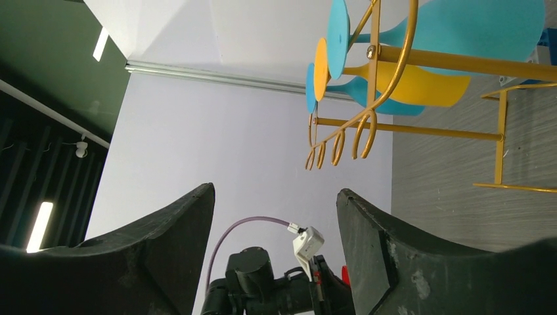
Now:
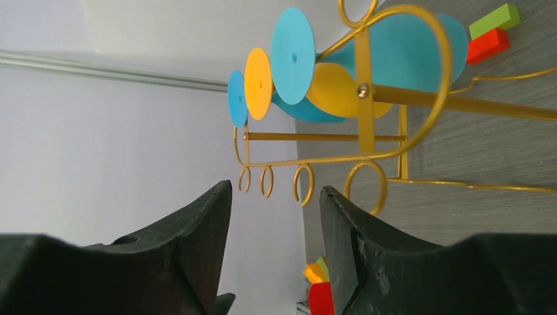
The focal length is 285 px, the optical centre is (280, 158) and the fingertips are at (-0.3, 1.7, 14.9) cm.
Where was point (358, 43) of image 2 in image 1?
[373, 13]
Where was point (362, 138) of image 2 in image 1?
[368, 92]
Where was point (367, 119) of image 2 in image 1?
[371, 76]
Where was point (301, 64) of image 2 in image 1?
[343, 42]
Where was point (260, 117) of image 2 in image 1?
[320, 99]
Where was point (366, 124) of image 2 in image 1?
[370, 80]
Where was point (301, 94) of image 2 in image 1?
[340, 69]
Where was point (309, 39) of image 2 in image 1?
[346, 18]
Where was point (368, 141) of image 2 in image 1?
[371, 94]
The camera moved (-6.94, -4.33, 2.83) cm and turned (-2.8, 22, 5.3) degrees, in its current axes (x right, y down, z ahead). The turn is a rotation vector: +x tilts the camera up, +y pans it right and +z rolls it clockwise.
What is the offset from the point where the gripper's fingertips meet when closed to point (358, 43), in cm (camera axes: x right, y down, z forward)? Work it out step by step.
Match in image 1: (373, 13)
Lens distortion: small
Without the rotation = (373, 13) rotated by (2.8, -22, -5.3) degrees = (247, -2)
Shift in x = 247 − 358 = -111 px
Pixels from centre = 247 − 280 = -33 px
Depth = (focal length × move right − pixels from centre × move ahead) ÷ shift = (285 × (-6.94) − (-33) × 2.83) ÷ (-111) = (-1977.9 − (-93.39)) ÷ (-111) = -1884.51 ÷ (-111) = 17.0 cm
Right of the camera = (x − centre x) × depth ÷ focal length = (358 − 280) × 17.0 ÷ 285 = 4.7 cm
Down from the camera = (y − centre y) × depth ÷ focal length = (43 − 158) × 17.0 ÷ 285 = -6.9 cm
Offset = (right, down, depth) − fingertips = (4.7, -6.9, 17.0) − (-0.3, 1.7, 14.9) = (5.0, -8.6, 2.1) cm
Is that point where the fingertips would close? no
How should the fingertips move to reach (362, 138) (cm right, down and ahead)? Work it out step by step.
Match in image 1: (368, 92)
Lens distortion: small
Without the rotation = (368, 92) rotated by (2.8, -22, -5.3) degrees = (249, 77)
Shift in x = 249 − 362 = -113 px
Pixels from centre = 249 − 280 = -31 px
Depth = (focal length × move right − pixels from centre × move ahead) ÷ shift = (285 × (-6.94) − (-31) × 2.83) ÷ (-113) = (-1977.9 − (-87.73)) ÷ (-113) = -1890.17 ÷ (-113) = 16.7 cm
Right of the camera = (x − centre x) × depth ÷ focal length = (362 − 280) × 16.7 ÷ 285 = 4.8 cm
Down from the camera = (y − centre y) × depth ÷ focal length = (138 − 158) × 16.7 ÷ 285 = -1.2 cm
Offset = (right, down, depth) − fingertips = (4.8, -1.2, 16.7) − (-0.3, 1.7, 14.9) = (5.1, -2.9, 1.8) cm
Is that point where the fingertips would close? no
